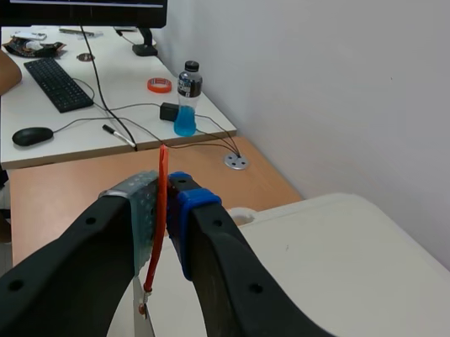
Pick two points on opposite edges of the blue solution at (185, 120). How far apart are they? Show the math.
Real size ≈ 9.3 cm
Edge pixels: (185, 106), (185, 136)
Apparent size = 136 - 106 = 30 px
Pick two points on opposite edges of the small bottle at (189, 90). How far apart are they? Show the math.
Real size ≈ 22.4 cm
Edge pixels: (185, 135), (192, 61)
Apparent size = √((192 - 185)² + (135 - 61)²) = 74 px
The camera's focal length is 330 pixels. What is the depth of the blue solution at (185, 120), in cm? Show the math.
Depth = focal length · real size / apparent size = 330 · 9.3 / 30 = 102.3 cm
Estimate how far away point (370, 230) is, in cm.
50.9
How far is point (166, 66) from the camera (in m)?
1.54
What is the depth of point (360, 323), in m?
0.39
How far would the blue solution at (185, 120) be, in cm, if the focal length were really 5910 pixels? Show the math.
Depth = focal length · real size / apparent size = 5910 · 9.3 / 30 = 1832.1 cm
